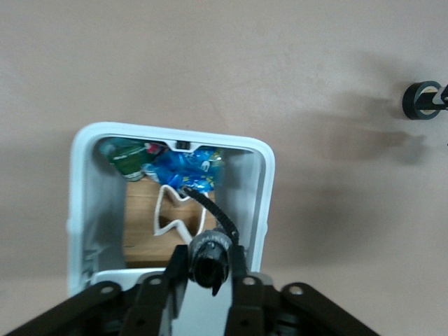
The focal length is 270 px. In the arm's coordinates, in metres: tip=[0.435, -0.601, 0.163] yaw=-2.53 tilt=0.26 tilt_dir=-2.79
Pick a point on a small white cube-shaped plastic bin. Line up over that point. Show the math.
Small white cube-shaped plastic bin: at (96, 185)
Where the gripper would land: (194, 234)
Gap right in the image ≈ -0.073 m
Gap up in the image ≈ 0.045 m
Image right, in the arm's axes = (cos(yaw), sin(yaw)) = (cos(-2.53), sin(-2.53)) = (-0.819, -0.574)
Image up, in the arm's axes = (-sin(yaw), cos(yaw)) = (0.574, -0.819)
Move = gap right × image right + gap up × image up = -0.073 × (-0.819, -0.574) + 0.045 × (0.574, -0.819) = (0.086, 0.005) m
Target = tip + move = (0.435, -0.601) + (0.086, 0.005) = (0.521, -0.596) m
Distance to move = √(0.086² + 0.005²) = 0.086 m
Already lined up (within 0.02 m)? 0.086 ≥ 0.02, so no
